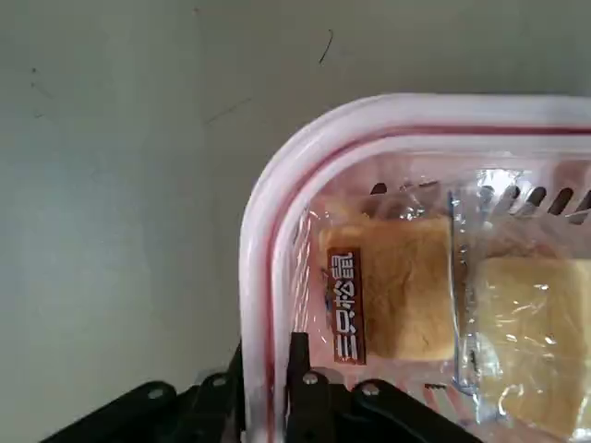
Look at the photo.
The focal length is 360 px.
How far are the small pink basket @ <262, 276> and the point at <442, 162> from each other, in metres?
Just about 0.165 metres.
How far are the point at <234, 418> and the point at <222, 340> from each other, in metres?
Just about 0.179 metres.
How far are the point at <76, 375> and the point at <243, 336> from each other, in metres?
Just about 0.245 metres.
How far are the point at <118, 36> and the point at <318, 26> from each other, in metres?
Just about 0.126 metres.
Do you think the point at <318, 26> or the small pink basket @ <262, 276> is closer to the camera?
The small pink basket @ <262, 276>, it seems.
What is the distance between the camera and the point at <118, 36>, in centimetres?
Looks like 22.5 centimetres.
